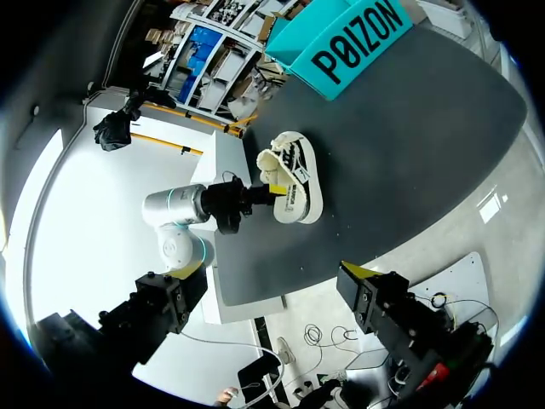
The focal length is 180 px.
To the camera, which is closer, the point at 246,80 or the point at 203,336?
the point at 203,336

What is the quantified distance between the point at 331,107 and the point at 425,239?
0.82 m

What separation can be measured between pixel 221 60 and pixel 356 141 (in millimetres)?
2212

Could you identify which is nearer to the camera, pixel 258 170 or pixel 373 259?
pixel 373 259

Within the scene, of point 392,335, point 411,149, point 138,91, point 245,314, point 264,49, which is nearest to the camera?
point 392,335

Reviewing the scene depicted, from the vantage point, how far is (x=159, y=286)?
6.7cm

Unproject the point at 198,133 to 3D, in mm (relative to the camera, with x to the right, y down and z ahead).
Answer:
(-1013, -941, 2156)

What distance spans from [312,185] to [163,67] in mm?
2654

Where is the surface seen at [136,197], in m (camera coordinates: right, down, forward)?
(-1.319, -0.054, 1.360)

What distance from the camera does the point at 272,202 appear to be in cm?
40.4

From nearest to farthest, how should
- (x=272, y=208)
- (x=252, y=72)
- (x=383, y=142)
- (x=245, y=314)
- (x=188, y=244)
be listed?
1. (x=383, y=142)
2. (x=188, y=244)
3. (x=272, y=208)
4. (x=245, y=314)
5. (x=252, y=72)

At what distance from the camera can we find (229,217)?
0.36 meters

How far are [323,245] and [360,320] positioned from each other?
30.1 centimetres

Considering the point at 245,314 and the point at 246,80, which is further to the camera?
the point at 246,80

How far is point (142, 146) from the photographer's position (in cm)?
157.3

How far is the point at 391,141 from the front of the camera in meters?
0.27

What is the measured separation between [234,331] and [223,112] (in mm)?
2948

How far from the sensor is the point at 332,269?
13.20 inches

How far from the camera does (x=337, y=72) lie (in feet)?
1.08

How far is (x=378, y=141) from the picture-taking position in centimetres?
29.6

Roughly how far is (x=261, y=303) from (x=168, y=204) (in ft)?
3.98

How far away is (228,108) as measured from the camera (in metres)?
2.57

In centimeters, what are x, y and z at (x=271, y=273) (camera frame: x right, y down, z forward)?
(-0.7, 19.9, 48.3)
